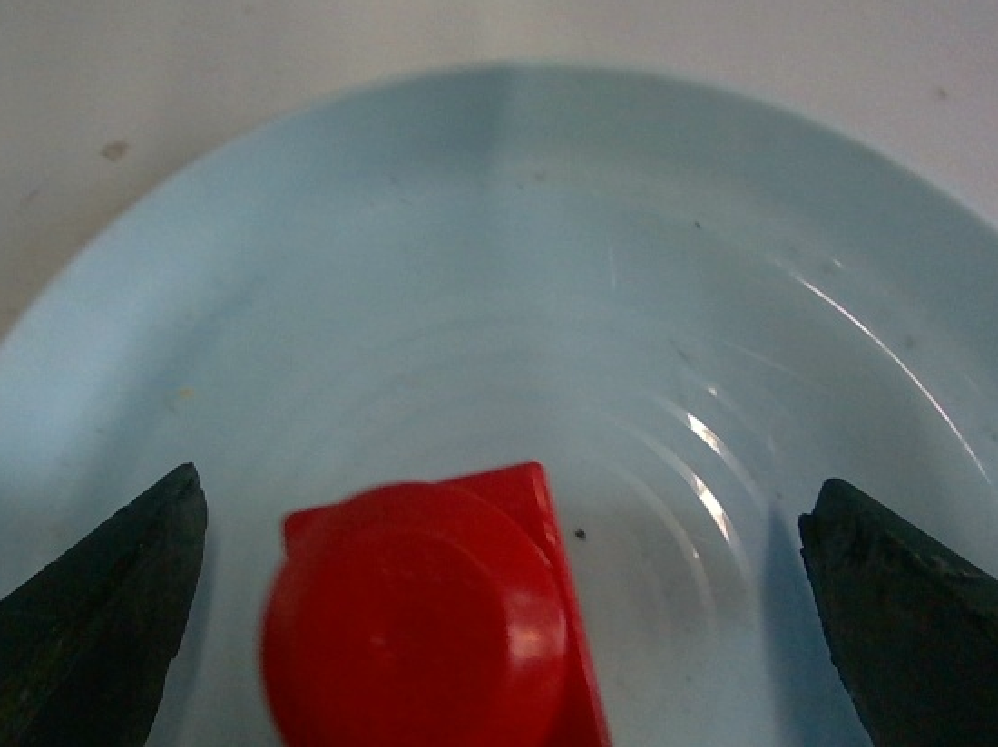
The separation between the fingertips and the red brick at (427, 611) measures 3.5 cm.
